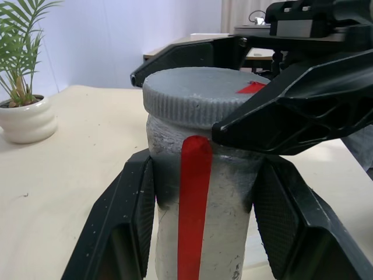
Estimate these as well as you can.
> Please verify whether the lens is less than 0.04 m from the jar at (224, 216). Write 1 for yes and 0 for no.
0
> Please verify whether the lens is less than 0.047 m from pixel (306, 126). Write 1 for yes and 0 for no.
0
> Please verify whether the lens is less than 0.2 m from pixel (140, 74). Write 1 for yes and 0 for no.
1
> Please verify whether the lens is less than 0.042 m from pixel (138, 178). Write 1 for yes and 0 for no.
0
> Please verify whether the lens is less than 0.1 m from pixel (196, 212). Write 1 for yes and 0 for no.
1
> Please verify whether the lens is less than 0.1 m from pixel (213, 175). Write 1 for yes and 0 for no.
1
